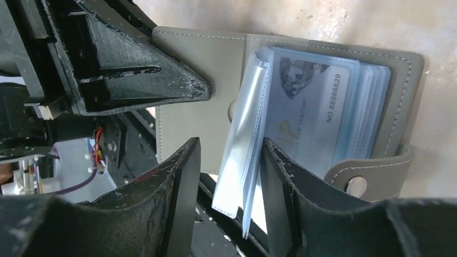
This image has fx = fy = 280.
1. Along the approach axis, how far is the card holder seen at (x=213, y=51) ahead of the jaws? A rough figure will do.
roughly 2 inches
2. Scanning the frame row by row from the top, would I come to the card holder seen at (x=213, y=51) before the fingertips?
yes
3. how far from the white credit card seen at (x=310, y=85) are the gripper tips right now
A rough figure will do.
roughly 2 inches
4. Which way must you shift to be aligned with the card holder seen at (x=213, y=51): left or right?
left
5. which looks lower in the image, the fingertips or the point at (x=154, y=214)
the point at (x=154, y=214)
